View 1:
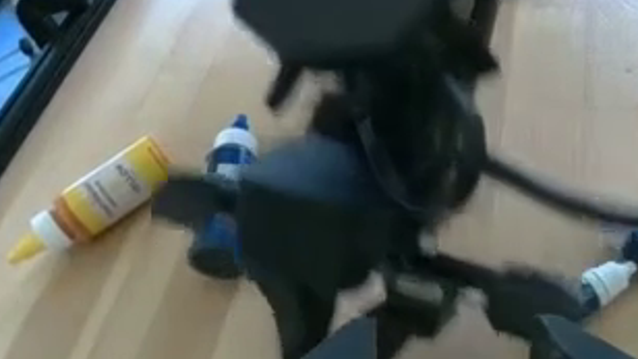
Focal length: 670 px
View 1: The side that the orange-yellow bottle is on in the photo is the left.
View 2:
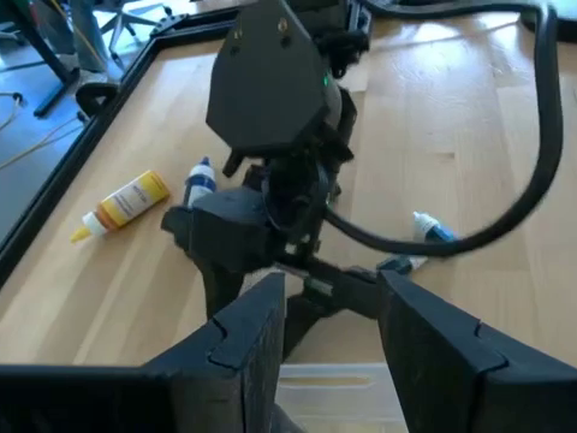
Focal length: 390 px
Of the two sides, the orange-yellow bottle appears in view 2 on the left.
